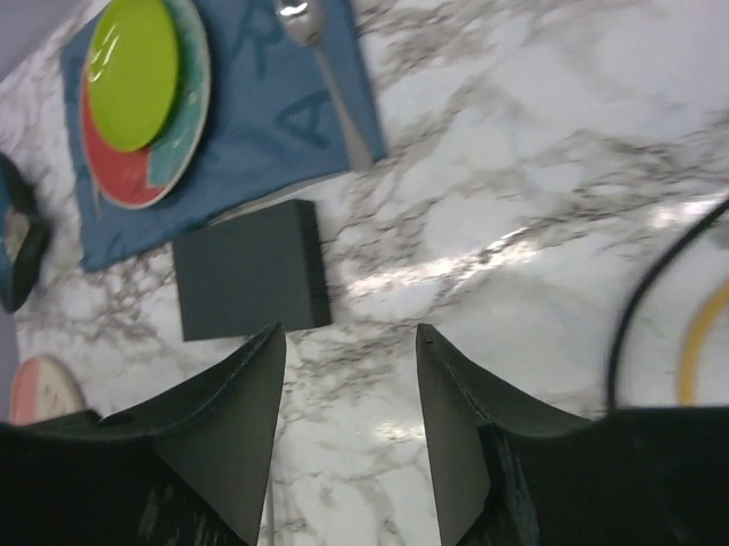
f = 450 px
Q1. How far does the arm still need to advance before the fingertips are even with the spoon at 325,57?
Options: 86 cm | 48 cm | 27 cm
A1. 27 cm

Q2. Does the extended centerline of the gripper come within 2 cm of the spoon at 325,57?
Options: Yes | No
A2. No

